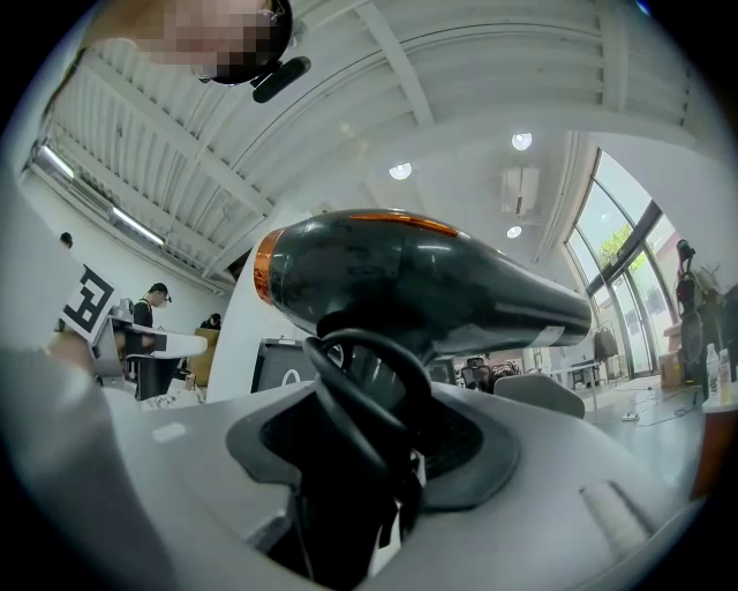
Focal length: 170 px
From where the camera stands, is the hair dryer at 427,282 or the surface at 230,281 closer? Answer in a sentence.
Comparing the hair dryer at 427,282 and the surface at 230,281, the smaller distance from the camera belongs to the hair dryer at 427,282.

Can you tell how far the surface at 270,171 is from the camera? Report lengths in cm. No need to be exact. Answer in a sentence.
The distance between the lens and the surface at 270,171 is 144cm.

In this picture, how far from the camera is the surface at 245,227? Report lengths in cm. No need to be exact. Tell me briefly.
The surface at 245,227 sits 197cm from the camera.

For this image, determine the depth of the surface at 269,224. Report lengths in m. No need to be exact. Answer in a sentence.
The z-distance from the camera to the surface at 269,224 is 1.39m.

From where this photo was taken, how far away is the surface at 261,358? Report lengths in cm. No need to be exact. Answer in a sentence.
The camera sees the surface at 261,358 at a depth of 113cm.

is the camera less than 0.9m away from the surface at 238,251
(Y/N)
N

